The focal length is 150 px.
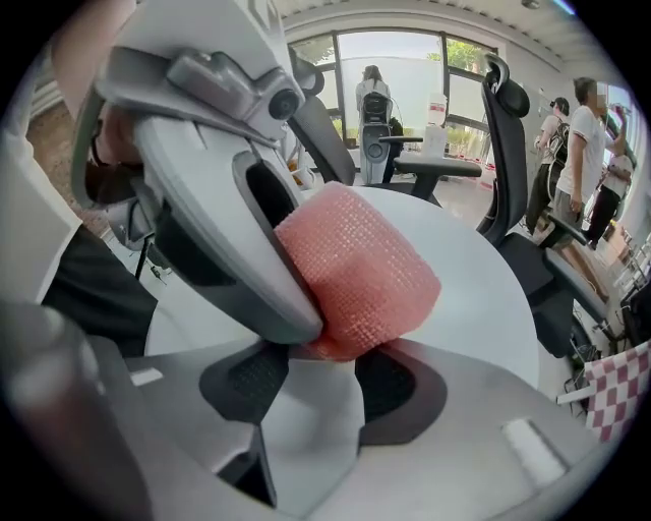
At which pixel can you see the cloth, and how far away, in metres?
(356,274), 0.068 metres

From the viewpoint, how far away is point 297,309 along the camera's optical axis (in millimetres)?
65

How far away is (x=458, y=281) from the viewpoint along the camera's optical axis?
135 millimetres

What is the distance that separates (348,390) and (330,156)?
58.3cm

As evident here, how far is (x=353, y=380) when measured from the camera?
9.8cm

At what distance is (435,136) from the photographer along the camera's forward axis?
140.3 centimetres

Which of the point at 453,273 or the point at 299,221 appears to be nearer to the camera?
the point at 299,221

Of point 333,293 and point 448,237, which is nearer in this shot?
point 333,293

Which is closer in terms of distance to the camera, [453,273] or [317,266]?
[317,266]

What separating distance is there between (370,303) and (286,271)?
0.042 meters

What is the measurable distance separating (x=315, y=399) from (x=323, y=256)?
0.108m

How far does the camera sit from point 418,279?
6.3cm

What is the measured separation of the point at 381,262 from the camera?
6.5 centimetres

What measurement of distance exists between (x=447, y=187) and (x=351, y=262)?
8.561 ft

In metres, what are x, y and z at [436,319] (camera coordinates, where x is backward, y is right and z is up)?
(-0.115, 0.101, -0.055)

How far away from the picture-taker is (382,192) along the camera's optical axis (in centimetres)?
28.4

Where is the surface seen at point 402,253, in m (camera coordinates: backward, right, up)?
(-0.063, 0.034, 0.002)

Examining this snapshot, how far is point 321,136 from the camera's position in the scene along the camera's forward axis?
1.515ft
